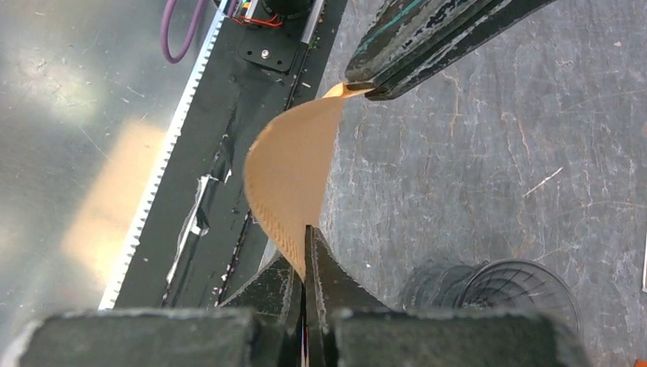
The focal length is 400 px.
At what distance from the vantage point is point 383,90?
0.101 meters

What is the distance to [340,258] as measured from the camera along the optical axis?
1.592ft

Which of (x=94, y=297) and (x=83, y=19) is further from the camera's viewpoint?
(x=83, y=19)

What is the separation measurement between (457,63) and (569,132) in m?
0.172

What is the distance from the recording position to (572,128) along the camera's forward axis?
1.772 feet

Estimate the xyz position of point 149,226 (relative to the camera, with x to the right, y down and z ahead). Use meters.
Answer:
(-0.207, 0.051, 0.468)

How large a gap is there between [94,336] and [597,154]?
0.632 metres

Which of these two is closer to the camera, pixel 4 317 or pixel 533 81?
pixel 4 317

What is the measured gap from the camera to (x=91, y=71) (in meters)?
0.497

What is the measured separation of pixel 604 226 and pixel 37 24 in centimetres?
77.1

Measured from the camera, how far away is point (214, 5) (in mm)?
528

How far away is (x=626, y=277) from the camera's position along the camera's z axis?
51.0cm

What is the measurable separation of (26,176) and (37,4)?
228mm

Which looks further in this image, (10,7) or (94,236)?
(10,7)

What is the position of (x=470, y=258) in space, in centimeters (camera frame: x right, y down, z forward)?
(18.0, 9.2, 49.9)

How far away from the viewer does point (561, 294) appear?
0.329 meters

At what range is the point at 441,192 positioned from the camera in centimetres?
51.0
